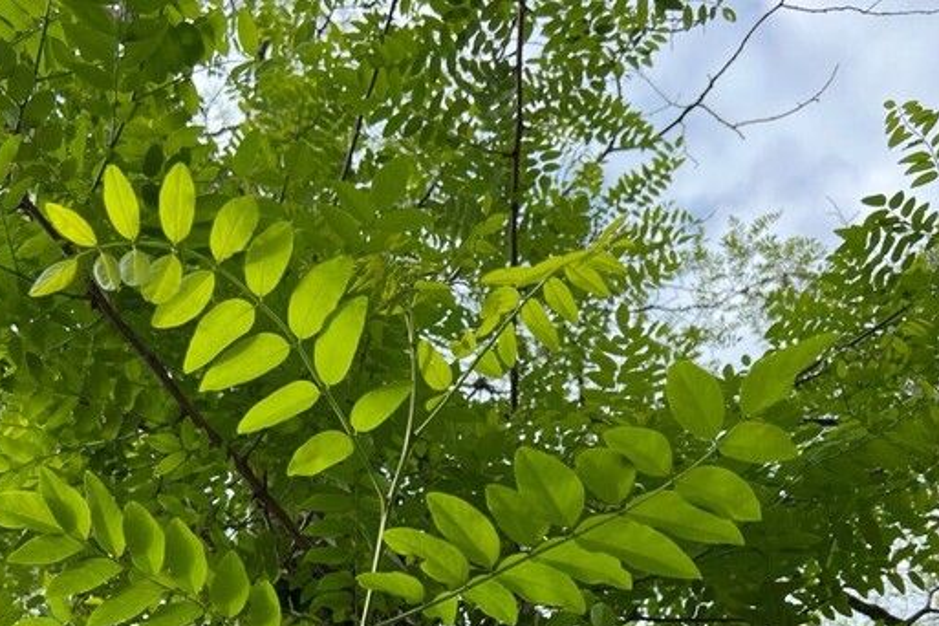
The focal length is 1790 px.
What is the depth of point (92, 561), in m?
0.647
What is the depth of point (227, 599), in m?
0.644
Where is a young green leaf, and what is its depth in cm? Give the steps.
Position in the image: (780, 374)
Edge pixels: (742, 405), (830, 334)
Size in pixels = √((830 - 742)² + (405 - 334)²) = 113 px
Actual size ≈ 3.7 cm
Distance from the camera = focal length × actual size / size in pixels = 1790 × 3.7 / 113 = 58.6 cm
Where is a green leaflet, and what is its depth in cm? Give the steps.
Position in the image: (637, 546)
Edge pixels: (581, 524), (700, 573)
Size in pixels = √((700 - 581)² + (573 - 524)²) = 129 px
Actual size ≈ 4.3 cm
Distance from the camera = focal length × actual size / size in pixels = 1790 × 4.3 / 129 = 59.7 cm
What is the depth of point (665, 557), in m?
0.594
